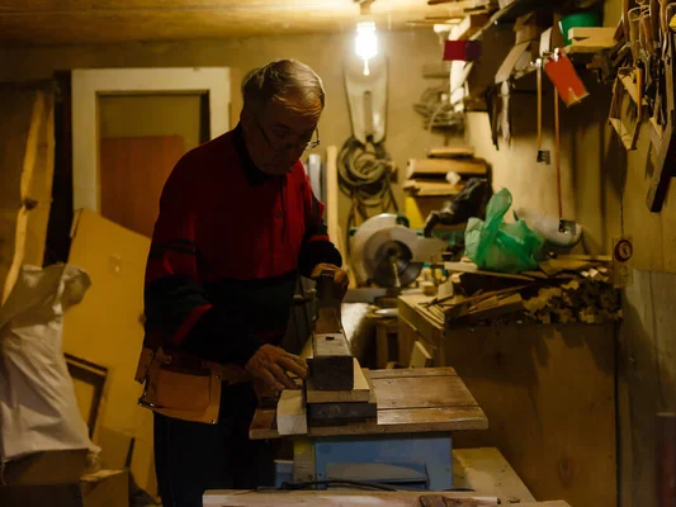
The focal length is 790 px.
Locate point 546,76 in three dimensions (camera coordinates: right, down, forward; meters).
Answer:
(0.83, -0.71, 3.16)

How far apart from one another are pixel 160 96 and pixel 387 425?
12.2 ft

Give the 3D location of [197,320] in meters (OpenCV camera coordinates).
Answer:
(-0.31, 0.14, 1.72)

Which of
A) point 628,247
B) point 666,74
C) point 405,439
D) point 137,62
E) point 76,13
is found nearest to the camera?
point 405,439

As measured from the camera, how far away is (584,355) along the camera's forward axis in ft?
9.09

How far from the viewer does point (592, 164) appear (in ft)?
9.50

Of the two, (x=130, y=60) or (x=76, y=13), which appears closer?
(x=76, y=13)

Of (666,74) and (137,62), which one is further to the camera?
(137,62)

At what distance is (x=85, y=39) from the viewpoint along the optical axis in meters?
4.78

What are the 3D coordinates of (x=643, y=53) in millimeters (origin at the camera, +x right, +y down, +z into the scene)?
(834, -545, 2160)

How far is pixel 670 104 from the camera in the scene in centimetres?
202

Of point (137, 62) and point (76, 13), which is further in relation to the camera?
point (137, 62)

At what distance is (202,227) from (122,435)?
242 centimetres

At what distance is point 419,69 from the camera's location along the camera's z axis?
499 centimetres

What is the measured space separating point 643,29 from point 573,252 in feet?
3.73

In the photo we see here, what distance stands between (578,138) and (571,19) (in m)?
0.48

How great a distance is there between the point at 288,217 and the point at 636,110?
1.14 m

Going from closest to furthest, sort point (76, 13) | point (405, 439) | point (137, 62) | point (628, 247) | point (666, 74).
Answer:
1. point (405, 439)
2. point (666, 74)
3. point (628, 247)
4. point (76, 13)
5. point (137, 62)

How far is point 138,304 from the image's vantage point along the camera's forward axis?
14.1 ft

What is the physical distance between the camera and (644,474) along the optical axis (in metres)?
2.57

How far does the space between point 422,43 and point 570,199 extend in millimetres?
2192

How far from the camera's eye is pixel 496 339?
276 cm

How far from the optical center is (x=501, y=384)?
277 centimetres
